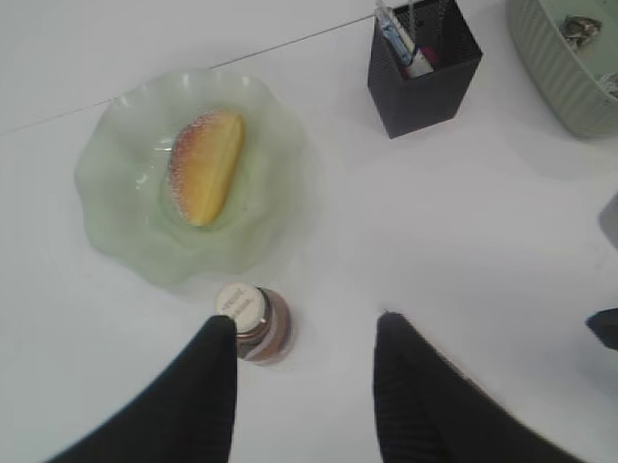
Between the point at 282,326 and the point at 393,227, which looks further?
the point at 393,227

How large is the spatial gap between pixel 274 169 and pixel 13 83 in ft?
1.066

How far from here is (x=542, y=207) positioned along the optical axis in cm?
52.9

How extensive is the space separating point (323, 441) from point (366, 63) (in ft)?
1.262

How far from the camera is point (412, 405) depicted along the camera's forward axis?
0.089 metres

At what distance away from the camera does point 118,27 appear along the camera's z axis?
0.617 meters

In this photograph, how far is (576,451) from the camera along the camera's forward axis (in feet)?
1.527

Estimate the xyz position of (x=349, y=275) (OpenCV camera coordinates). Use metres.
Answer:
(0.039, 0.042, 0.517)

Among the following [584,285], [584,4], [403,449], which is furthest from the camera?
[584,4]

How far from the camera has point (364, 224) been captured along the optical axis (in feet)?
1.744

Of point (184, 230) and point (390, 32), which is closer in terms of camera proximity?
point (390, 32)

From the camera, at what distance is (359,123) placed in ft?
1.854

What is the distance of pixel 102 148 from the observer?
1.687 ft

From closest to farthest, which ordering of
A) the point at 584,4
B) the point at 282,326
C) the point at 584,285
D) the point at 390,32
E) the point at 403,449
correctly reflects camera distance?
the point at 403,449 < the point at 282,326 < the point at 390,32 < the point at 584,285 < the point at 584,4

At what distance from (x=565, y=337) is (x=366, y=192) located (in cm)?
22.1

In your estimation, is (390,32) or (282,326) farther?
(390,32)

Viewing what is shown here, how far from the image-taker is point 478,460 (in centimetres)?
6.9

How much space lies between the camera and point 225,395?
10.6 cm

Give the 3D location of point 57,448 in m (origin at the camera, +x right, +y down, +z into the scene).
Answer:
(-0.223, 0.192, 0.484)

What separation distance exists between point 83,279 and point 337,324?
9.89 inches

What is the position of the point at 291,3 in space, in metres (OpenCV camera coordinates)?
(-0.020, -0.262, 0.614)

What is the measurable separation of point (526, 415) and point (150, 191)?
40.4cm

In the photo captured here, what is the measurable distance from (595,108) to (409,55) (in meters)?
0.170
